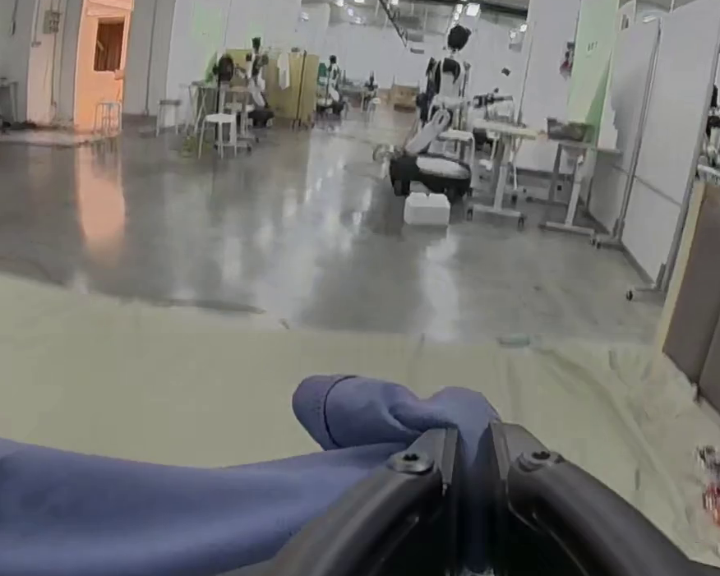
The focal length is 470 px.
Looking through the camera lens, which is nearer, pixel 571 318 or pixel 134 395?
pixel 134 395

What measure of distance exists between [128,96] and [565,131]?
5.930 m

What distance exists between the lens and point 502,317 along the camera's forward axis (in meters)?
2.001

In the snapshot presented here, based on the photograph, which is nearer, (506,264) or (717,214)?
(717,214)

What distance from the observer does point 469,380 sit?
0.749 meters

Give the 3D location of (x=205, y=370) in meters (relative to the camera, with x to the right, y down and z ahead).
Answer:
(-0.259, 0.138, 0.754)

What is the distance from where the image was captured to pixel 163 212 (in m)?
3.132

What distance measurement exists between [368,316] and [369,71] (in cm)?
529.2

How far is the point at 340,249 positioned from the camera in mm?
2680

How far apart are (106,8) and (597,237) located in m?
7.292

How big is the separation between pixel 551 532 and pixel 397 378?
699mm

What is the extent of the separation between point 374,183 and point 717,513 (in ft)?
12.703

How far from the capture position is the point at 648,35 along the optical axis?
2.563 meters

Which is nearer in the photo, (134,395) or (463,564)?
(463,564)

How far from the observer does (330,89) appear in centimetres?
613.0

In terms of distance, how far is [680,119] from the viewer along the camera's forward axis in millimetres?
2105

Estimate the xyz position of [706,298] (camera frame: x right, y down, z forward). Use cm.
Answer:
(65.6, 3.9, 72.7)

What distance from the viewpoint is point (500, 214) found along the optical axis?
3.379 metres

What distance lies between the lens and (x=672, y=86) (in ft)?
7.207

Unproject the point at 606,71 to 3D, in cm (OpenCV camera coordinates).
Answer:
(180.9, -164.2, 290.5)

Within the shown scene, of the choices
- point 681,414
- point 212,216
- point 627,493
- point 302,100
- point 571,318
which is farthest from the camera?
point 302,100

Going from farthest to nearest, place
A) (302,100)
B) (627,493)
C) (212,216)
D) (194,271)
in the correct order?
(302,100) → (212,216) → (194,271) → (627,493)

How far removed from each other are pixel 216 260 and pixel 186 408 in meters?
1.903
